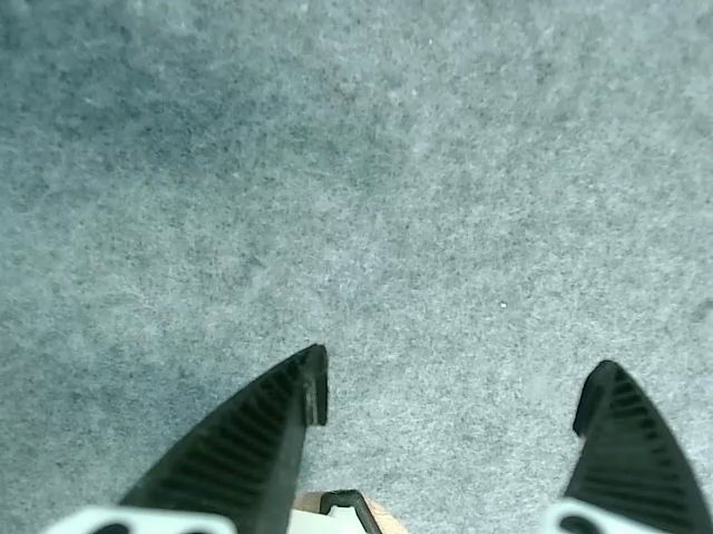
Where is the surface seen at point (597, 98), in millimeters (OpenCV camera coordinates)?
(82, -61, 183)

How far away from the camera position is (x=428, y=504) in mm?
226

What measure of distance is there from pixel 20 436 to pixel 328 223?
155 mm

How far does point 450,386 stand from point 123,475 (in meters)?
0.14

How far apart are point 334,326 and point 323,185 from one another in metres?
0.06

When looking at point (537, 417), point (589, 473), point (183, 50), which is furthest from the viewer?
point (537, 417)

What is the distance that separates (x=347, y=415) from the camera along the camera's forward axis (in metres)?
0.21

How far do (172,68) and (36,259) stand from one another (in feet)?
0.29

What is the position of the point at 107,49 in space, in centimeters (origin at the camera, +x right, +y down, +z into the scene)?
(-8.9, -7.4, 17.0)

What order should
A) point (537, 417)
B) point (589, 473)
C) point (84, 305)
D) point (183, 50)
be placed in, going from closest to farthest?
point (589, 473), point (183, 50), point (84, 305), point (537, 417)

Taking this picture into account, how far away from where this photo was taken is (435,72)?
17.8 cm

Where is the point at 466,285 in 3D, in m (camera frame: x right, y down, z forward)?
(0.038, 0.007, 0.199)

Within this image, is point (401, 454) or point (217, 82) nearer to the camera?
point (217, 82)

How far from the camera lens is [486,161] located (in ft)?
0.61

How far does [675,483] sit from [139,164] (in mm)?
180

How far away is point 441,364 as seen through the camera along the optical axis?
8.18 inches

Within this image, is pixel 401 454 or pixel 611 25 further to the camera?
pixel 401 454

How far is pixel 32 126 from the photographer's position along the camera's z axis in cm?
17.6

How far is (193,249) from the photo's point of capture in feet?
0.62

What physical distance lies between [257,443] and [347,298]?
0.351 feet

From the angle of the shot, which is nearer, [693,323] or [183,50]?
[183,50]

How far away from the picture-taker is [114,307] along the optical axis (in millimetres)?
194

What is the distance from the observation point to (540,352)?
0.21 m
